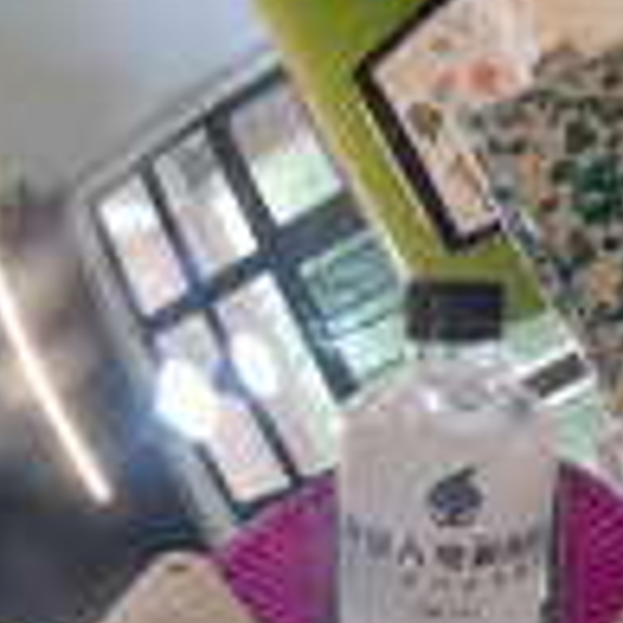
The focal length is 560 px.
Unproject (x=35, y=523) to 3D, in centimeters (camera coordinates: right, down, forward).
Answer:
(-144.0, 106.6, 239.5)

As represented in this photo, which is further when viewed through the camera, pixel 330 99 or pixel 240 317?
pixel 240 317

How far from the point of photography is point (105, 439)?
10.562 feet

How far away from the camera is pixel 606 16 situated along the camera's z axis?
0.188 metres

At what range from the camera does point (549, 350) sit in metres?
2.892

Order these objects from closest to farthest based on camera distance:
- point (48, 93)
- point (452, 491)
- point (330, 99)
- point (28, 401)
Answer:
point (452, 491), point (330, 99), point (48, 93), point (28, 401)

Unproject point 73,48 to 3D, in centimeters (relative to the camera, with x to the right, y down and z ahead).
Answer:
(-106.2, -103.9, 201.5)

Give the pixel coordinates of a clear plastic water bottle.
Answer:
[446,555]

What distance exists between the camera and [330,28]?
1.089 metres

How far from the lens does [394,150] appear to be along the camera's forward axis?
60.4 centimetres

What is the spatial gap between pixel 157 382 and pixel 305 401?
142.4 centimetres

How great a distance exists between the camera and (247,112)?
3.294 meters

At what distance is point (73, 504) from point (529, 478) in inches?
122.28

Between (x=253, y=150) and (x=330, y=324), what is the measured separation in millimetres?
1139

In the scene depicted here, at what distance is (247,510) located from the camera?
3.551m

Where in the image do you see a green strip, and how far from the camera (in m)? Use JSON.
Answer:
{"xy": [311, 54], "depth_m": 1.115}

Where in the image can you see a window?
(260, 247)

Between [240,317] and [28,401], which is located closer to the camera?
[28,401]

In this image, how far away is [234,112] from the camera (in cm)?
329.7

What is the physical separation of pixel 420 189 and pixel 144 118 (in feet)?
9.569
